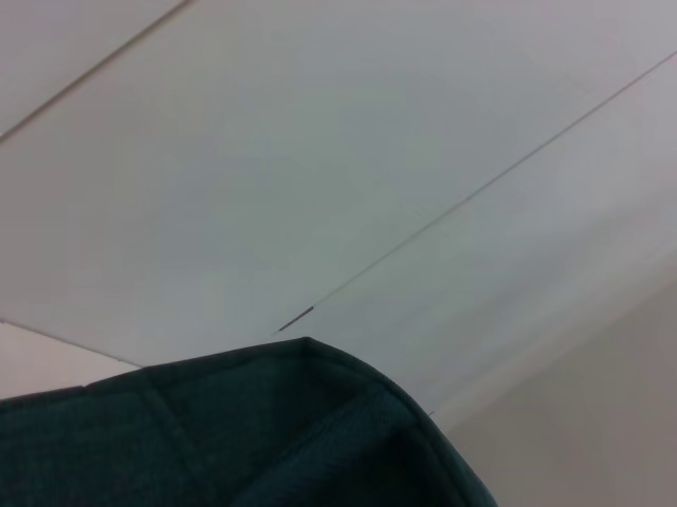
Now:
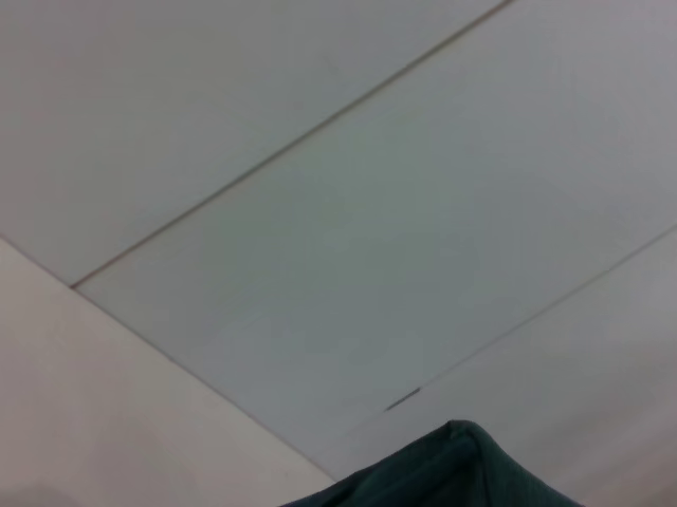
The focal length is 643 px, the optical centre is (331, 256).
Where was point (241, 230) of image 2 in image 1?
[53, 175]
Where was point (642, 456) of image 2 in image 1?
[545, 332]
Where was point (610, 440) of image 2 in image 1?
[514, 323]
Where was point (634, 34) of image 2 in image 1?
out of view
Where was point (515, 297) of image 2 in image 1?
[408, 210]
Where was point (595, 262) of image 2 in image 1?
[492, 166]
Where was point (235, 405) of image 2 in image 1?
[98, 352]
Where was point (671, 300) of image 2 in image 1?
[572, 194]
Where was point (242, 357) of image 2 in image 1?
[94, 307]
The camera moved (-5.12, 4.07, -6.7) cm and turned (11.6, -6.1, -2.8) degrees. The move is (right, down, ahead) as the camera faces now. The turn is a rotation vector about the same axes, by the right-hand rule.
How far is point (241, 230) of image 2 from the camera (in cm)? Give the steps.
Same point in image 1: (53, 175)
Lens distortion: small
Without the rotation = (53, 175) rotated by (-11.6, 6.1, 2.8) degrees = (134, 295)
Shift in x = 134 - 241 = -107 px
Pixels from centre = 134 - 331 = -197 px
Depth = (focal length × move right - pixels from centre × move ahead) / shift = (643 × (-5.12) - (-197) × (-6.7)) / (-107) = (-3292.16 - 1319.9) / (-107) = -4612.06 / (-107) = 43.1 cm
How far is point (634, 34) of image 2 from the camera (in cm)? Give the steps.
Same point in image 1: out of view, so can't triangulate
Estimated depth ≈ 46.8 cm
